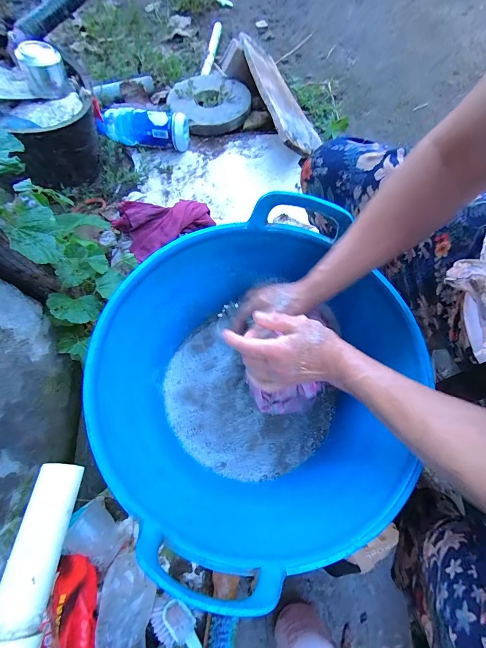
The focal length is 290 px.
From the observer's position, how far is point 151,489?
1.076 ft

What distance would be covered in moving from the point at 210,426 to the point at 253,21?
131.8 centimetres

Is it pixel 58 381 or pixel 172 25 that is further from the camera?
pixel 172 25

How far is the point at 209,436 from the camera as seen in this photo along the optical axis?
0.45 meters

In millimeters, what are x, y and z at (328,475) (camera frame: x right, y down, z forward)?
(118, 210, 391)

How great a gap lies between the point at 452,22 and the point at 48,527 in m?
1.67

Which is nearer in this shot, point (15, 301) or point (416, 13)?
point (15, 301)

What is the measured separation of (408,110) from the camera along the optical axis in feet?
2.98

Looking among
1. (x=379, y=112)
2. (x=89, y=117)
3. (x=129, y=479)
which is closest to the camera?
(x=129, y=479)

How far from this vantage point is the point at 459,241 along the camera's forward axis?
1.173 feet

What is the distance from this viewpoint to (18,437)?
0.38 metres

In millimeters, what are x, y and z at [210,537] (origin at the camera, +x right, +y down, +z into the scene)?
(-34, 227, 298)

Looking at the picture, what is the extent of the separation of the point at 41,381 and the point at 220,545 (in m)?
0.34

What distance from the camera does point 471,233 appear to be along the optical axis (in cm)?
35.1

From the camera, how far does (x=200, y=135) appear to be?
2.413 ft

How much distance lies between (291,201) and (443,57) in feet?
3.61

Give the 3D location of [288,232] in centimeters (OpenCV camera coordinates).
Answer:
(6.4, -12.6, 41.7)

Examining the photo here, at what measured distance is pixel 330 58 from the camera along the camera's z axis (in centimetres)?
97.8

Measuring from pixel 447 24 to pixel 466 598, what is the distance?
1.57 m

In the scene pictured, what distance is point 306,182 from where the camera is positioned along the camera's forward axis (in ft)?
1.54

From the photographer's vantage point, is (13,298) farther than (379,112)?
No

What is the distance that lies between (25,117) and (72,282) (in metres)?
0.32

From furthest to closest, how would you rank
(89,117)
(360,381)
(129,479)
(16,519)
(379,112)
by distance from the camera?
(379,112) → (89,117) → (16,519) → (129,479) → (360,381)
